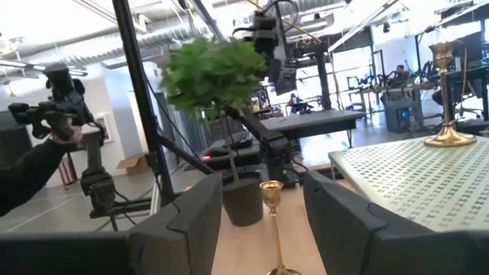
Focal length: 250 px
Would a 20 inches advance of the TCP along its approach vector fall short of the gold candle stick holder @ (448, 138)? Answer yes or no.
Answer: No
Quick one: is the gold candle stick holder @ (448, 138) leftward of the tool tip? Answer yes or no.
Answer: No
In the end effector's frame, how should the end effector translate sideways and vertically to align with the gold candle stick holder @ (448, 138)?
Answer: Right by 12.5 inches, down by 3.2 inches
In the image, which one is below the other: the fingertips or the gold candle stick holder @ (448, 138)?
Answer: The fingertips
